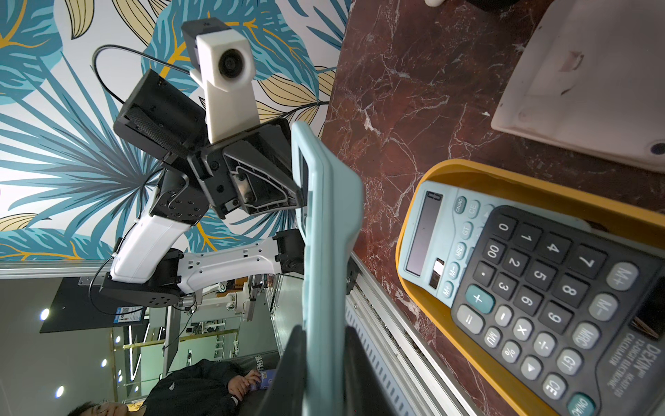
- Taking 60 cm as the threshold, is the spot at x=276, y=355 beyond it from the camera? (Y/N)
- Y
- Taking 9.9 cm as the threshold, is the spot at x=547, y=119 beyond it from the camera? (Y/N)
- Y
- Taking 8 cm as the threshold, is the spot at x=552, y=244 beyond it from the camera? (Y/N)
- Y
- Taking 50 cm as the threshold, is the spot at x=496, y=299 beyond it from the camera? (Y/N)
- N
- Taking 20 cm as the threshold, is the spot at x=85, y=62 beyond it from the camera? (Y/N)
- Y
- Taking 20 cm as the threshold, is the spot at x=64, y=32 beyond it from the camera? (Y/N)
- Y
